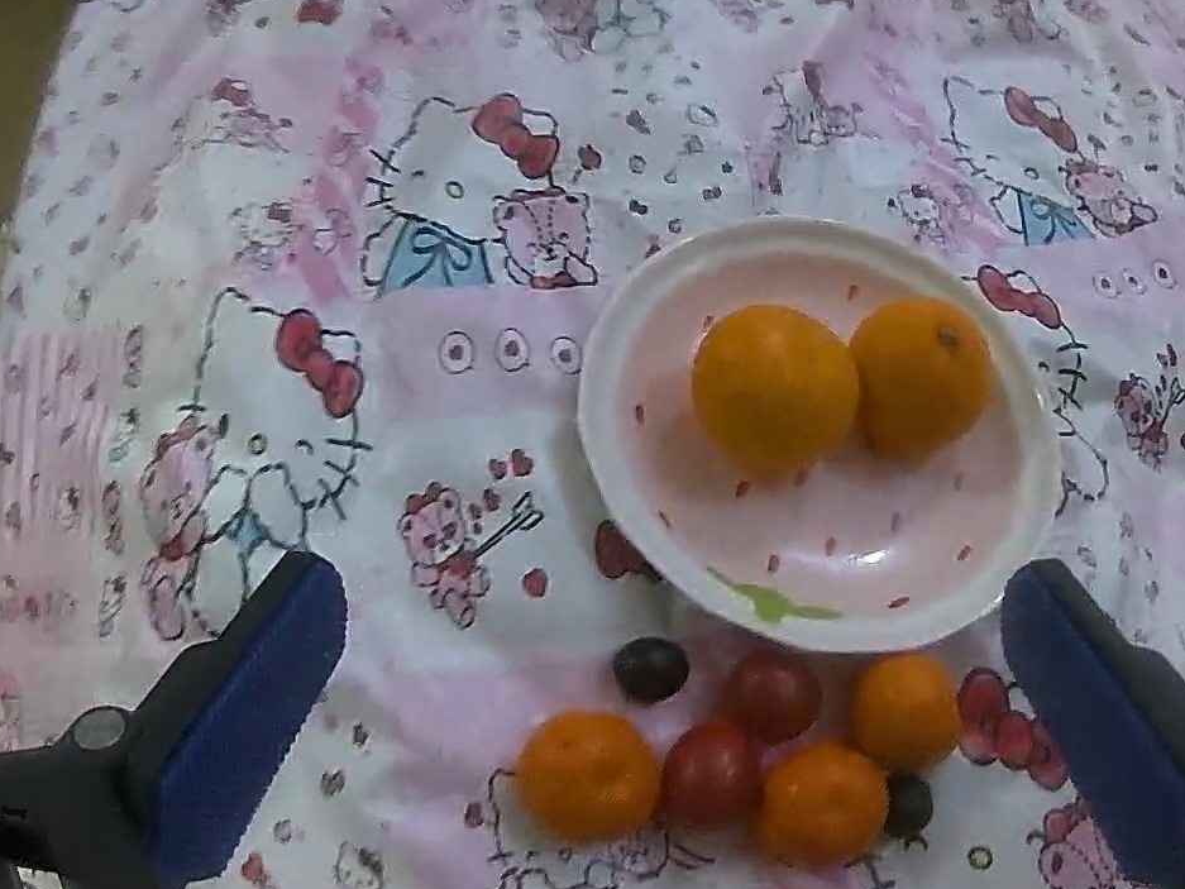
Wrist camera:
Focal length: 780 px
Scanning the photo from top to bottom, which of the red tomato at x=712, y=780 or the big mandarin at x=775, y=381 would you reach last? Answer: the red tomato
Which would hide a larger part of the camera image when carried close to the lens, the red tomato at x=712, y=780 or the big mandarin at x=775, y=381? Answer: the big mandarin
At the same range, which of the red tomato at x=712, y=780 or the big mandarin at x=775, y=381 would return fewer points to a depth camera? Answer: the red tomato
